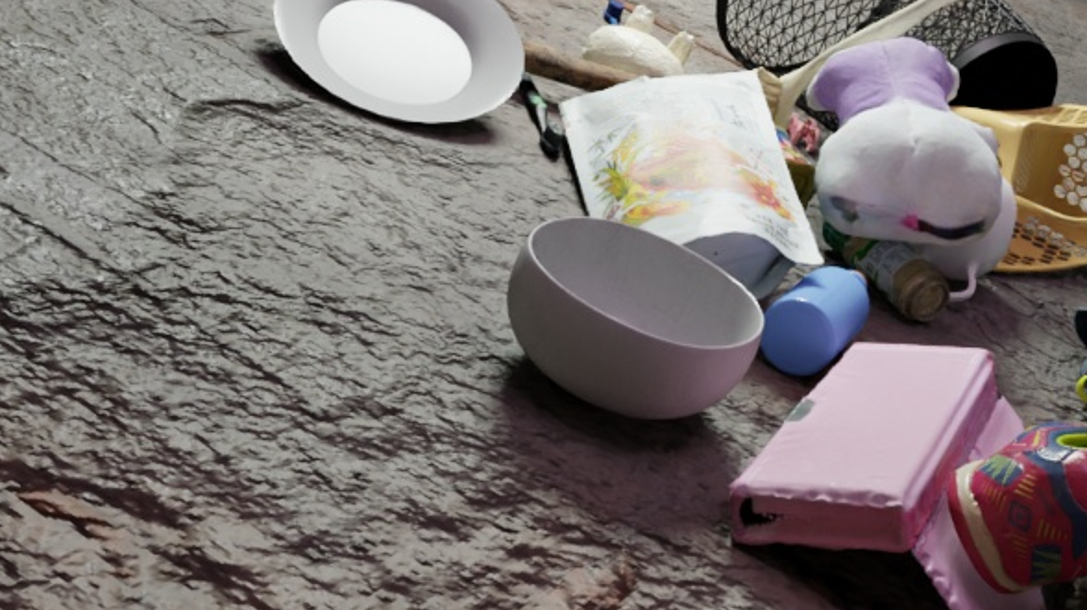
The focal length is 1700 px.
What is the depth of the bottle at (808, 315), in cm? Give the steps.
Edge pixels: (859, 273), (773, 367)
Physical size ≈ 7.9 cm
Size in pixels = √((859 − 773)² + (367 − 273)²) = 127 px
Depth = focal length × physical size ÷ size in pixels = 1700 × 7.9 ÷ 127 = 105.7 cm
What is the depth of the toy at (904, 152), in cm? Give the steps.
Edge pixels: (904, 36), (904, 241)
Physical size ≈ 14.5 cm
Size in pixels = 241 − 36 = 205 px
Depth = focal length × physical size ÷ size in pixels = 1700 × 14.5 ÷ 205 = 120.2 cm
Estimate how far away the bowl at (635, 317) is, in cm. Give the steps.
Edge pixels: (507, 314), (763, 316)
Physical size ≈ 13.3 cm
Size in pixels = √((763 − 507)² + (316 − 314)²) = 256 px
Depth = focal length × physical size ÷ size in pixels = 1700 × 13.3 ÷ 256 = 88.3 cm
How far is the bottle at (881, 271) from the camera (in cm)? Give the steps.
Edge pixels: (823, 223), (935, 316)
Physical size ≈ 10.2 cm
Size in pixels = √((935 − 823)² + (316 − 223)²) = 146 px
Depth = focal length × physical size ÷ size in pixels = 1700 × 10.2 ÷ 146 = 118.8 cm
